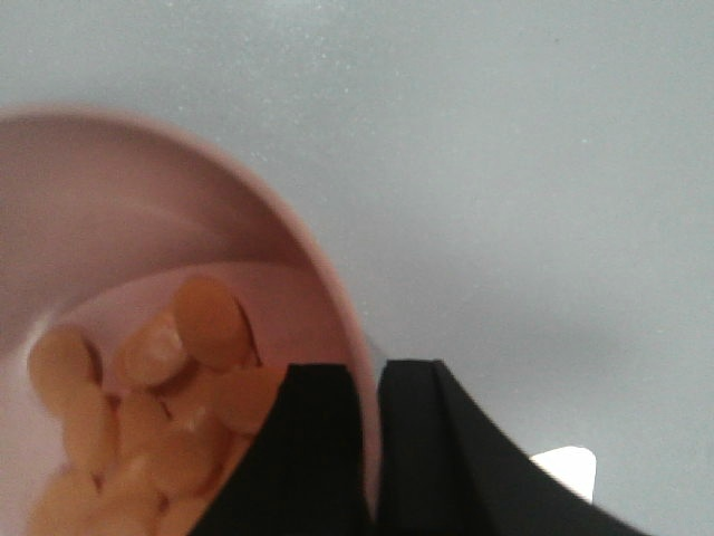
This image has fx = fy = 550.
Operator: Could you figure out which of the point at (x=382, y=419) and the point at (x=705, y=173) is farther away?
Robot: The point at (x=705, y=173)
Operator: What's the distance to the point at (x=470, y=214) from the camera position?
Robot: 0.157 meters
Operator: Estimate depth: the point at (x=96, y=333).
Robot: 0.156 meters
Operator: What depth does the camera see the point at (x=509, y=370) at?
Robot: 0.154 meters
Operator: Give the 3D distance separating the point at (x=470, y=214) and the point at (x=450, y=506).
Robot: 0.095 meters
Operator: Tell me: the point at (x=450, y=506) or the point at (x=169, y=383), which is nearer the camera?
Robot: The point at (x=450, y=506)
